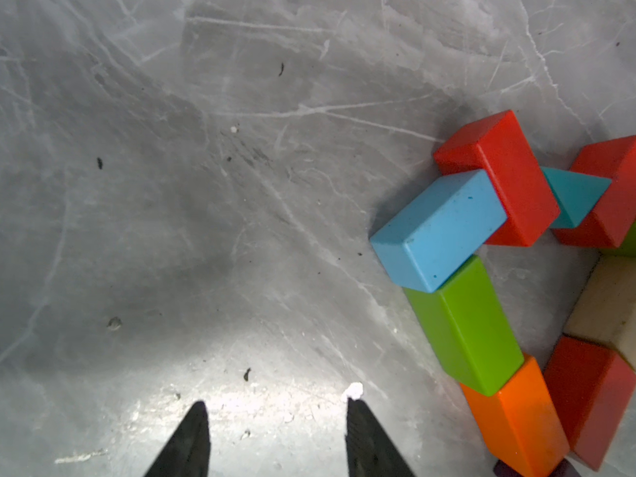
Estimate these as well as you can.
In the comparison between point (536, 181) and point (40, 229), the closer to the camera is point (40, 229).
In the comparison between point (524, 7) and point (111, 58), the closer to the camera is point (111, 58).
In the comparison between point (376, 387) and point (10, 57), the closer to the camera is point (10, 57).
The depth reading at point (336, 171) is 16.6 cm.
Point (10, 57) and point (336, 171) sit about 14.0 cm from each other.
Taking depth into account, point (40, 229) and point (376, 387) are 17.0 cm apart.
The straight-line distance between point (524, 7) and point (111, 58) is 23.8 cm.
